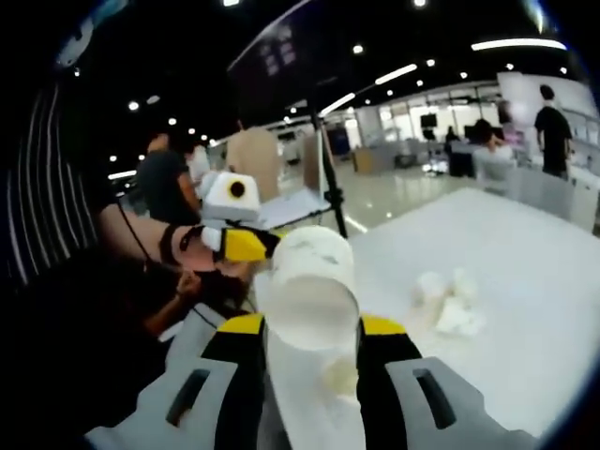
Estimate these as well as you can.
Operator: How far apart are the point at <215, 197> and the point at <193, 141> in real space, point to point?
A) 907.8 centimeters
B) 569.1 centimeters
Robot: B) 569.1 centimeters
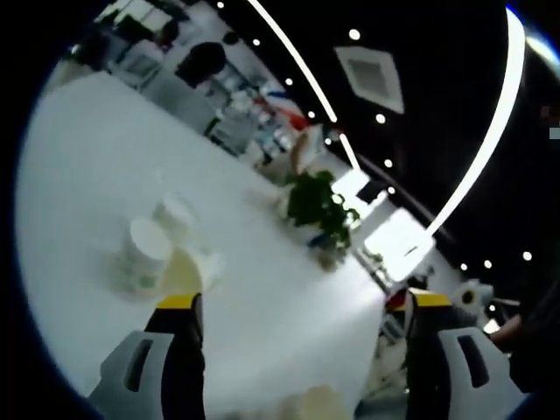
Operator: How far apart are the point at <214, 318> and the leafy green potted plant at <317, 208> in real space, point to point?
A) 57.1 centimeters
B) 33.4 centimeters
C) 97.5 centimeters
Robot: A) 57.1 centimeters
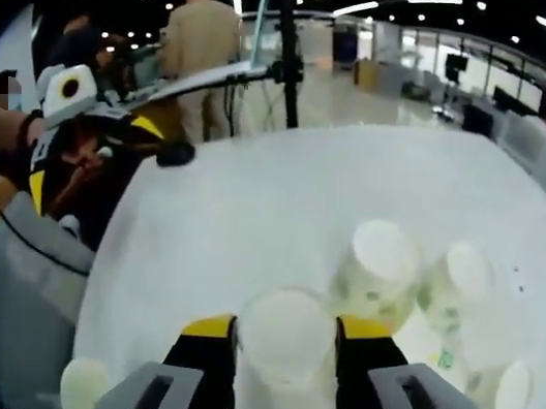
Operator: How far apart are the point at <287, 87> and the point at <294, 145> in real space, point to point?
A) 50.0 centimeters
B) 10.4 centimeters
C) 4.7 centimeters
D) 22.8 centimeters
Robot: D) 22.8 centimeters
